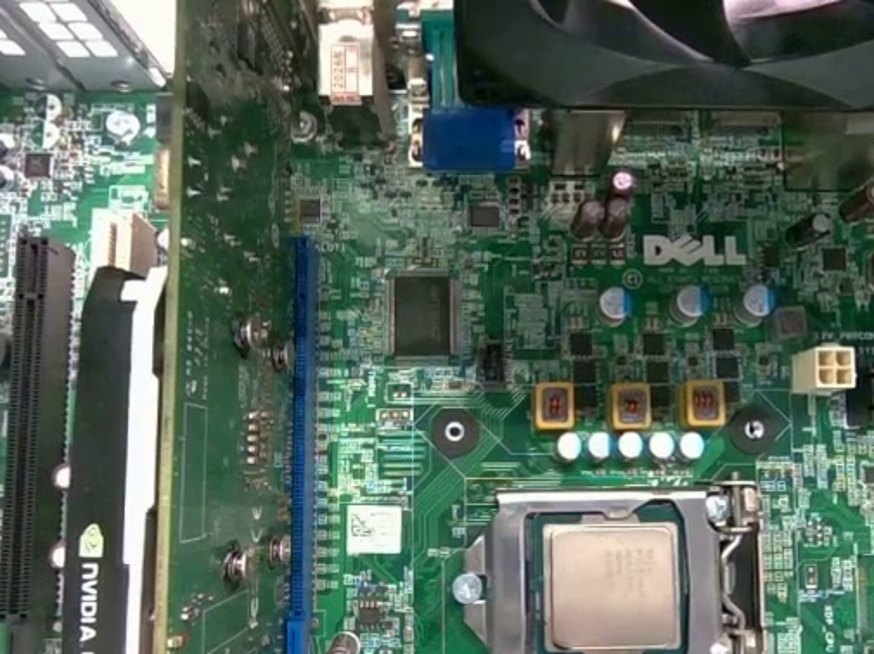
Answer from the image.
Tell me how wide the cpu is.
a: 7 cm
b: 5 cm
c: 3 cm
c
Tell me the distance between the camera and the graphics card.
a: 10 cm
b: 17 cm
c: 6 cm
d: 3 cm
a
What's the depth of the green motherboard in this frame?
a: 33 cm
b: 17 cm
b
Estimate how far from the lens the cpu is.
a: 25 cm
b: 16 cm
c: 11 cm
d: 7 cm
b
